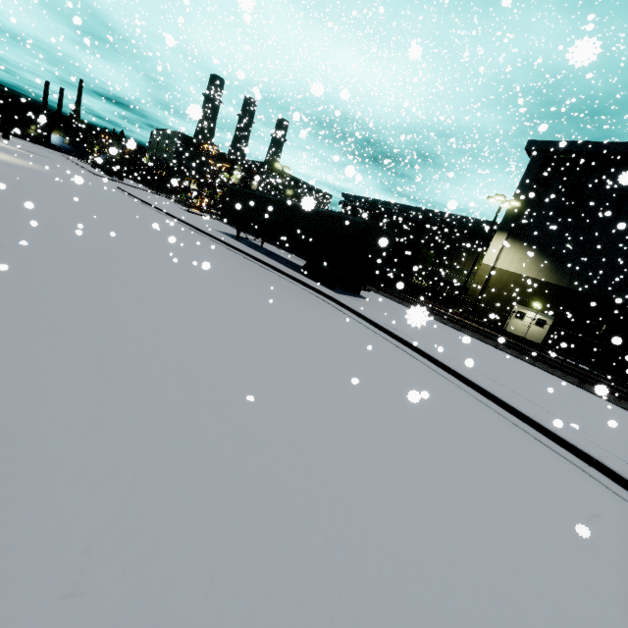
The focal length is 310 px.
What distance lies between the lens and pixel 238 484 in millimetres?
3123

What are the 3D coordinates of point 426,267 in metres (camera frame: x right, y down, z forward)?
(9.79, -4.06, 27.36)

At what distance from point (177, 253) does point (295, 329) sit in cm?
738

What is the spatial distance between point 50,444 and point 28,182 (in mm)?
22658

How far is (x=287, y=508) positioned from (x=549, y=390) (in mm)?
10240

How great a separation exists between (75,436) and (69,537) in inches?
42.2

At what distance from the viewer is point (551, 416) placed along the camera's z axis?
7742 mm

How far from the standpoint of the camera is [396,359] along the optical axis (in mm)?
9031

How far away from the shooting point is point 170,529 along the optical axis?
249 centimetres

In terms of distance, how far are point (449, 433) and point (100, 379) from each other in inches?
221

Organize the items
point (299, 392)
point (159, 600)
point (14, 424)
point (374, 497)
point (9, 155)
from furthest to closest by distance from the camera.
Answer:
point (9, 155) > point (299, 392) > point (374, 497) > point (14, 424) > point (159, 600)

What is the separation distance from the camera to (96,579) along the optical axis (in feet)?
6.67

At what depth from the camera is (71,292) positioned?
6043mm

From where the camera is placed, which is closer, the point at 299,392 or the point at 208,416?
the point at 208,416

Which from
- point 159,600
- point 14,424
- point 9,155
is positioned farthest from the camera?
point 9,155

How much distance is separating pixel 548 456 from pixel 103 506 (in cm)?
739

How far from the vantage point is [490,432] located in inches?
251

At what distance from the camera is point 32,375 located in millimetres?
3594

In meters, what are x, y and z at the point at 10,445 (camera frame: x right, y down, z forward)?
(-2.61, 1.14, 2.70)

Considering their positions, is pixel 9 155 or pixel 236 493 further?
pixel 9 155

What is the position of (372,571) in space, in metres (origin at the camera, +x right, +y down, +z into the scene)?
(0.51, 2.24, 2.72)

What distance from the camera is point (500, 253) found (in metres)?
28.7

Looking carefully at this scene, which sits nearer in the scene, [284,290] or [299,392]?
[299,392]
